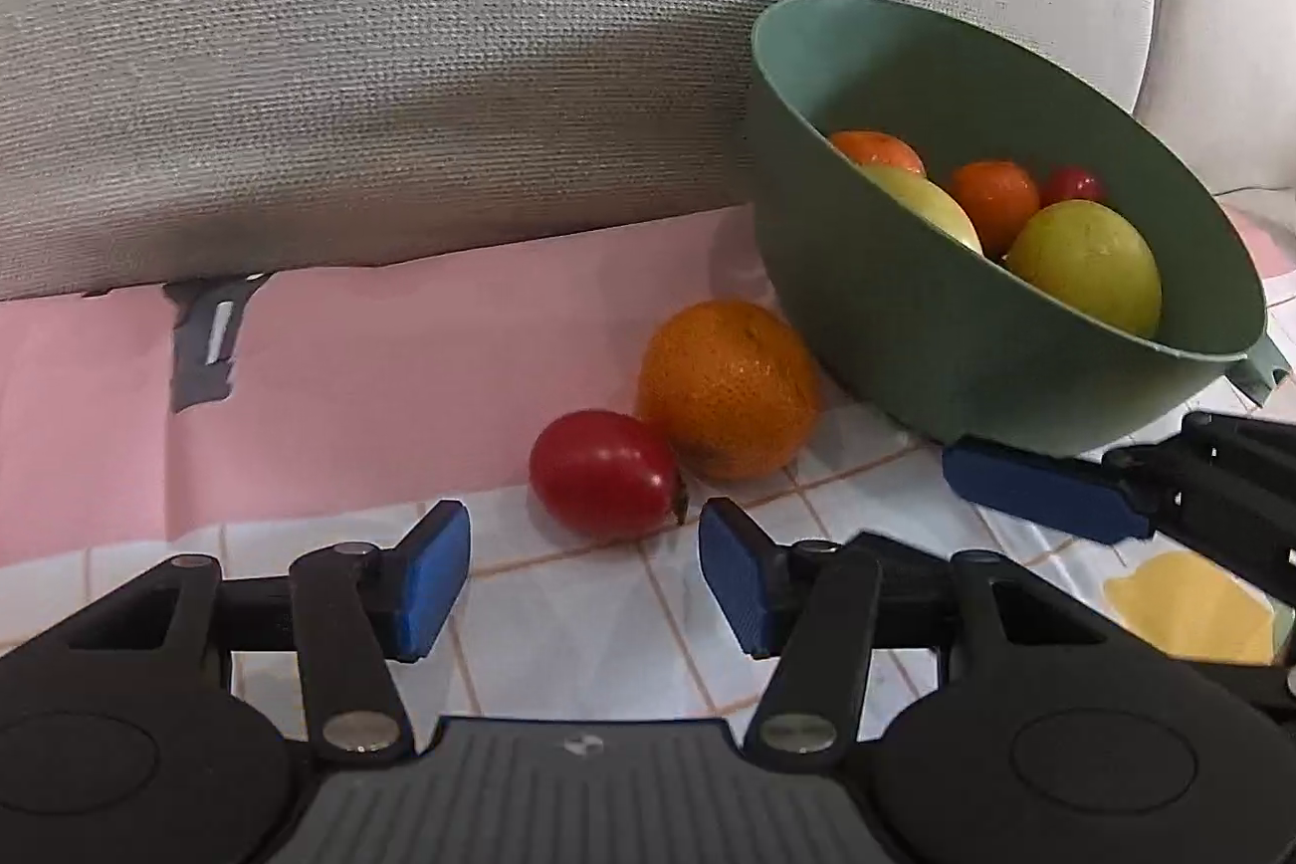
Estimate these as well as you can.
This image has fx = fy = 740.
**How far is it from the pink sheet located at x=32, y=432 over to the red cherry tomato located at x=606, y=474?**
approx. 15.8 centimetres

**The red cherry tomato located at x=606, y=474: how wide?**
approx. 3.6 centimetres

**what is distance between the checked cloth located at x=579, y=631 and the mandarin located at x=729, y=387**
approx. 6.5 centimetres

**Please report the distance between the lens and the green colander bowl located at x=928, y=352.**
approx. 17.2 centimetres

